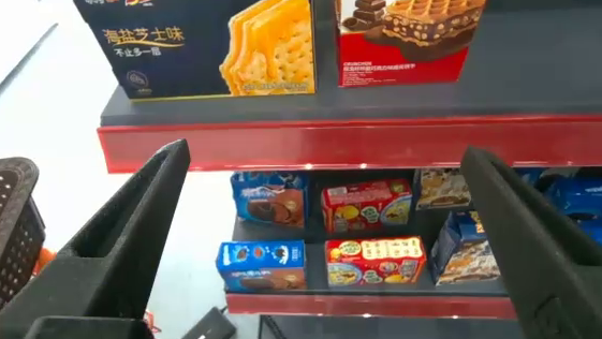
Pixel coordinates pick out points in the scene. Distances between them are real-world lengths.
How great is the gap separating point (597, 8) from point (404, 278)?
15.65 inches

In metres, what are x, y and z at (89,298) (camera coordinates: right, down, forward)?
(-0.042, 0.025, 0.070)

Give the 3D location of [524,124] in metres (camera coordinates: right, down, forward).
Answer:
(0.163, -0.032, 0.267)

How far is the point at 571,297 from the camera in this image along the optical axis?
0.077 m

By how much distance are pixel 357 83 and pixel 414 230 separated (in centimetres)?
38.1

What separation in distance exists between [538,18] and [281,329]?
784 millimetres

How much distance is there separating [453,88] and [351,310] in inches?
16.25

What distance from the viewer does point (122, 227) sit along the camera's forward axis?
91 millimetres

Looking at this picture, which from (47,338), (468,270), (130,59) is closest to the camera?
(47,338)

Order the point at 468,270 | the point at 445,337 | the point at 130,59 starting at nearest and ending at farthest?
the point at 130,59
the point at 468,270
the point at 445,337

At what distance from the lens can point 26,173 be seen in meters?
0.340

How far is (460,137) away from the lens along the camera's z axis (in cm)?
27.3

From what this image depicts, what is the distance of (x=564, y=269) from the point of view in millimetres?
80

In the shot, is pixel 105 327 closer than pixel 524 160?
Yes

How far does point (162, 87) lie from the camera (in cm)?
28.3

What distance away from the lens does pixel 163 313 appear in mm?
1028

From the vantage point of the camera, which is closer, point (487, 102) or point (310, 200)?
point (487, 102)

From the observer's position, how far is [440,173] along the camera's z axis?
550mm

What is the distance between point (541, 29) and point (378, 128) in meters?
0.193

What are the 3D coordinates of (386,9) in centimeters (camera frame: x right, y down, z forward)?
(5.5, -10.4, 23.7)

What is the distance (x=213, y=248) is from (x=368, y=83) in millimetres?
973

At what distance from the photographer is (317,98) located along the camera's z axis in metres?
0.281

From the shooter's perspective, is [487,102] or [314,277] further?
[314,277]
